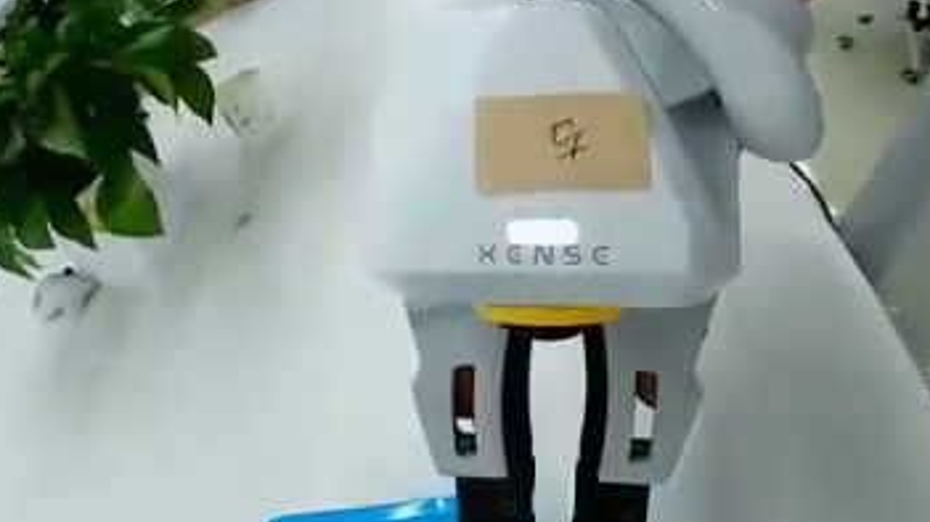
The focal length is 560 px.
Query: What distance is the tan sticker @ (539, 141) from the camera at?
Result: The tan sticker @ (539, 141) sits about 7.8 cm away.
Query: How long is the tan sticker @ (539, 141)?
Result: It's 2.5 cm long.
